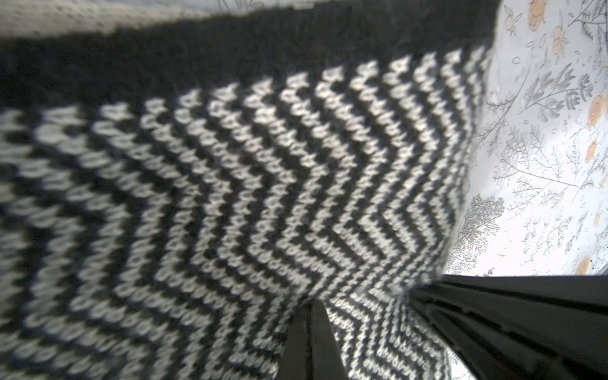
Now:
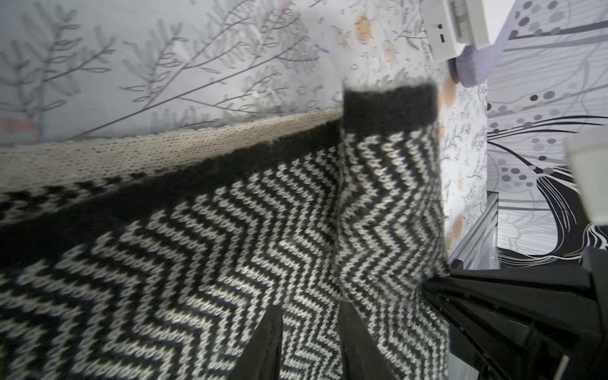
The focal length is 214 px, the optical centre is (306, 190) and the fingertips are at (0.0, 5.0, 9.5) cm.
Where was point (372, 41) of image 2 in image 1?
[543, 27]
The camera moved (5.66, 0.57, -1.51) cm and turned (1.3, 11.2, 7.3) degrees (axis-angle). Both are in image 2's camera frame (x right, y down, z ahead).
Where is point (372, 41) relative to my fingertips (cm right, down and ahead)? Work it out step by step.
Match in image 1: (543, 27)
Lens distortion: small
With the camera's turn undone = (543, 27) rotated by (-1.3, -11.2, -7.3) degrees = (446, 38)
Shift in x = 446 − 372 = 74 px
Pixels from centre = 446 − 306 = 140 px
Depth = (focal length × move right − pixels from centre × move ahead) ÷ shift = (214 × 5.66 − 140 × (-1.51)) ÷ 74 = (1211.24 − (-211.4)) ÷ 74 = 1422.64 ÷ 74 = 19.2 cm
Right of the camera ≈ 5.9 cm
Down from the camera ≈ -12.5 cm
Offset = (right, down, depth) − fingertips = (5.9, -12.5, 19.2) − (0.0, 5.0, 9.5) = (5.9, -17.5, 9.7) cm
Between the fingers? no
